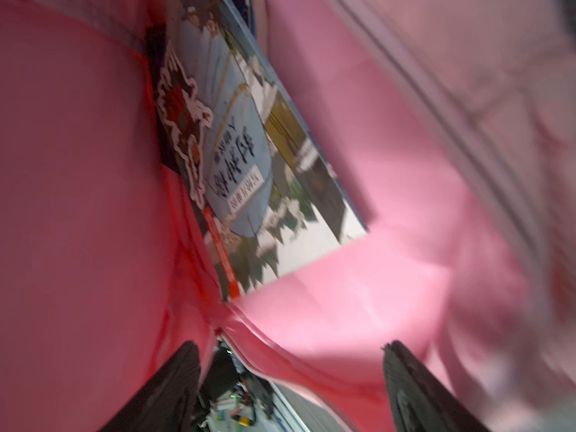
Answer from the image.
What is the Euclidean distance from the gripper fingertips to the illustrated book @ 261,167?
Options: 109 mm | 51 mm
109 mm
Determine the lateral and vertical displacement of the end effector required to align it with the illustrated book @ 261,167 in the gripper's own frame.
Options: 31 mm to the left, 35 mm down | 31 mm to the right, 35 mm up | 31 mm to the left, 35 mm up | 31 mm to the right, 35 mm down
31 mm to the left, 35 mm up
